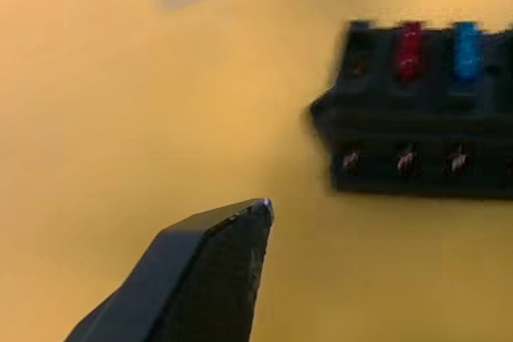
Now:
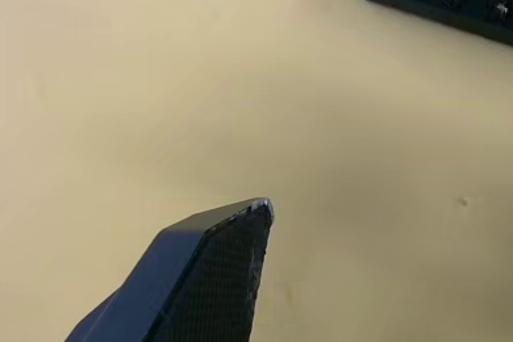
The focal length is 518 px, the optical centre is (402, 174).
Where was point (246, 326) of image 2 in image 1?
on the gripper
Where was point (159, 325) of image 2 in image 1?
on the gripper
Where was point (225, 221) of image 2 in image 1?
on the gripper
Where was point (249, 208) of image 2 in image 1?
on the gripper
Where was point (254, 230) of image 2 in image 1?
on the gripper
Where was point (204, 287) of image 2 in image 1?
on the gripper
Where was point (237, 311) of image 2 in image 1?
on the gripper
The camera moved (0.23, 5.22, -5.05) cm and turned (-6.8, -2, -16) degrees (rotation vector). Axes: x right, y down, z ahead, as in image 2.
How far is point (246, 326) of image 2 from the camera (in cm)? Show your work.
In image 1: it moves with the camera, so can't triangulate
Depth ≈ 9.0 cm
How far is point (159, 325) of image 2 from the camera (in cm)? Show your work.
In image 1: it moves with the camera, so can't triangulate
Depth ≈ 6.0 cm
